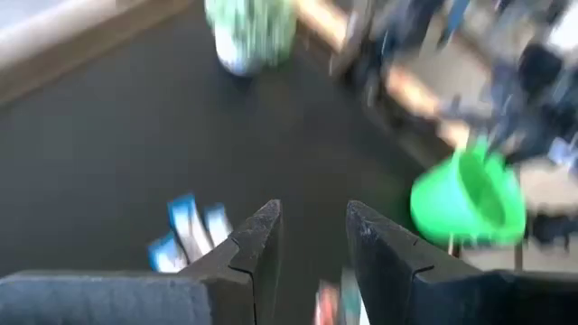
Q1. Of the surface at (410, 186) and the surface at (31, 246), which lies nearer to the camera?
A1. Looks like the surface at (31, 246).

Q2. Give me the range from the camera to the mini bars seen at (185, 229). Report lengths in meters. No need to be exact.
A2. Roughly 0.38m.

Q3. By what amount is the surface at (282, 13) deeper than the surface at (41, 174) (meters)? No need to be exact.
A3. About 0.11m further away.

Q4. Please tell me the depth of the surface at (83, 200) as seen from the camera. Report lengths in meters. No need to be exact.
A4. That's 0.34m.

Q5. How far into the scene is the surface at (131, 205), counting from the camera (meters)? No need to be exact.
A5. I'd say 0.36m.

